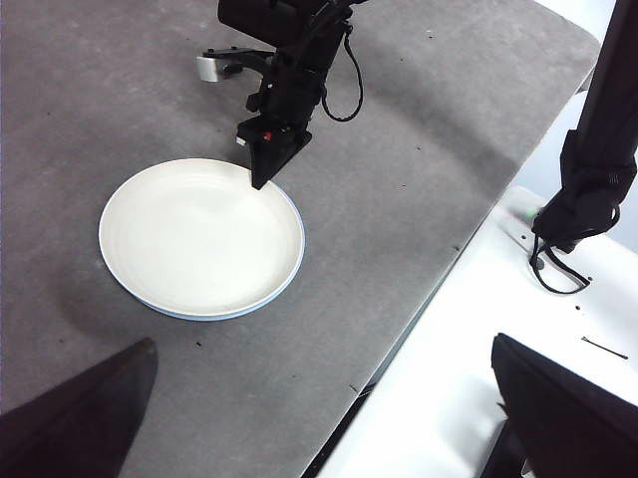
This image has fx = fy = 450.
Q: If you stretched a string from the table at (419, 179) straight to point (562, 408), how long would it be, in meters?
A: 0.533 meters
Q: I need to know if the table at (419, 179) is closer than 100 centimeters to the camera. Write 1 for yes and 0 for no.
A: 1
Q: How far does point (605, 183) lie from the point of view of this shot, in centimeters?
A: 47.9 centimeters
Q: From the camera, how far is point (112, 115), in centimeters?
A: 57.3 centimeters
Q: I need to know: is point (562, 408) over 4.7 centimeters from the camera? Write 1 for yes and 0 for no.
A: 1
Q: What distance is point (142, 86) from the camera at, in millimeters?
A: 606 millimeters
